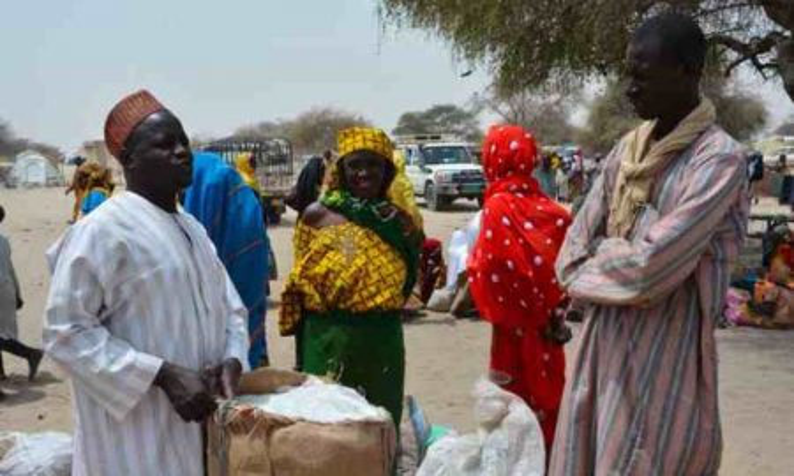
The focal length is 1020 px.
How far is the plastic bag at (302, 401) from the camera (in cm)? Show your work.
Endpoints: (237, 396), (389, 414)
Physical span ≈ 37.7 cm
Span in pixels = √((389 − 237)² + (414 − 396)²) = 153 px
Distance from the camera = focal length × physical span ÷ span in pixels = 1020 × 37.7 ÷ 153 = 251.3 cm
